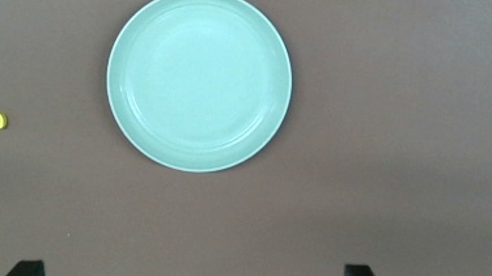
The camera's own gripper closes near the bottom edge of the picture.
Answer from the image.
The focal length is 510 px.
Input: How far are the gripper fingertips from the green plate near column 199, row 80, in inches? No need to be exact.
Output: 16
